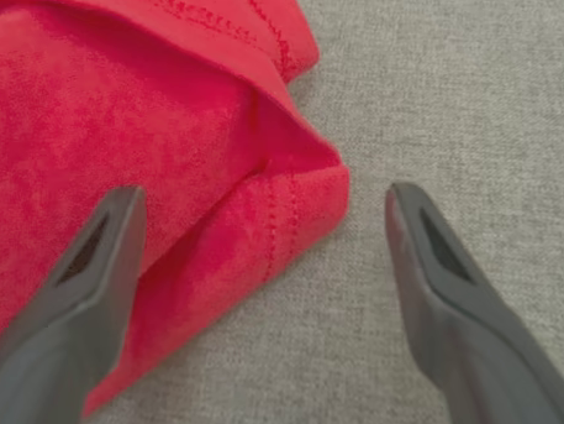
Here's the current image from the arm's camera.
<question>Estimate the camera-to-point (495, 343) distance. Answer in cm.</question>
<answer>7.6cm</answer>
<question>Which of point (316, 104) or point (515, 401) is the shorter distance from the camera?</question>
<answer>point (515, 401)</answer>
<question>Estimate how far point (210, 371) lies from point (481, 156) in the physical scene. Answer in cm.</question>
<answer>7.7cm</answer>
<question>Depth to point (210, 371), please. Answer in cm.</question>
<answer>12.0cm</answer>
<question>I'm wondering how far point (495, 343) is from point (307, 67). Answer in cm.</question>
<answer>9.6cm</answer>
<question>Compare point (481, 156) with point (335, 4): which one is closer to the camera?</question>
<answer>point (481, 156)</answer>
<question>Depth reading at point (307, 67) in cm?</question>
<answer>15.4cm</answer>
